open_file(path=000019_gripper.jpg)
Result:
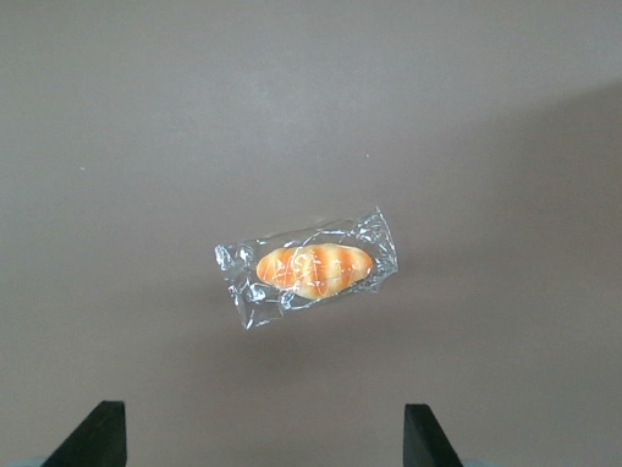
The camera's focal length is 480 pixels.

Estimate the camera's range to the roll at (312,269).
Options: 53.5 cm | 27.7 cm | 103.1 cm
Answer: 53.5 cm
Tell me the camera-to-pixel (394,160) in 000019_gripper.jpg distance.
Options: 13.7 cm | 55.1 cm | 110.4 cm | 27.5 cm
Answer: 55.1 cm
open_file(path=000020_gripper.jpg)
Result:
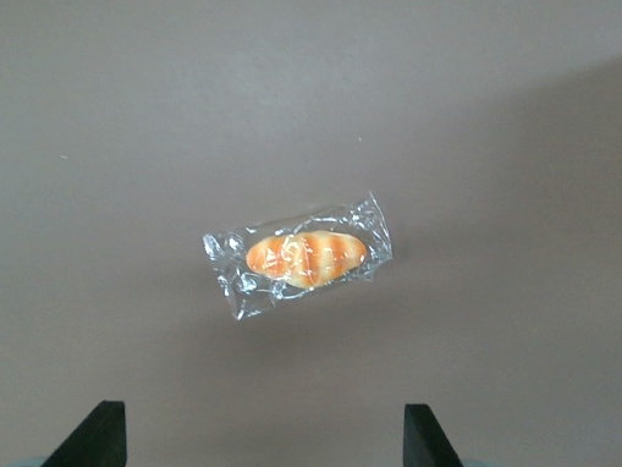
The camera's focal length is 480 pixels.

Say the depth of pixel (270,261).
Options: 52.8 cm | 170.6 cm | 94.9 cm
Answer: 52.8 cm
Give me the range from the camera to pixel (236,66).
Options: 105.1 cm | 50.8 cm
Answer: 50.8 cm
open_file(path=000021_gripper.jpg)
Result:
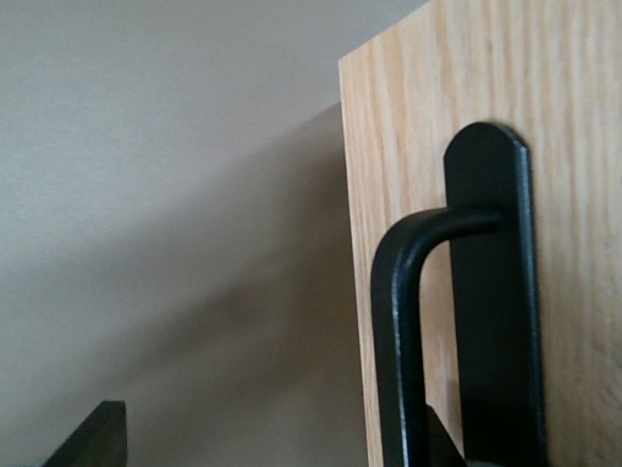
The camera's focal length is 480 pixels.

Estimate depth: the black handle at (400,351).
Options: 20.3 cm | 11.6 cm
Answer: 11.6 cm
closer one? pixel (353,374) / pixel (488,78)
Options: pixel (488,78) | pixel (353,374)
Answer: pixel (488,78)
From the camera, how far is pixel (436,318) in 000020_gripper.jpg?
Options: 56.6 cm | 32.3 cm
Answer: 56.6 cm
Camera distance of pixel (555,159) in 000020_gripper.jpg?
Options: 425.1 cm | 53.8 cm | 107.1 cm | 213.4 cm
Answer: 53.8 cm
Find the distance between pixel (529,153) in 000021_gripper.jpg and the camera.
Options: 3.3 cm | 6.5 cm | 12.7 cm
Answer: 12.7 cm
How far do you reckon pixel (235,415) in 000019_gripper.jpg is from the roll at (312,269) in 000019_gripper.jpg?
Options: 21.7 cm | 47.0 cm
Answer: 21.7 cm
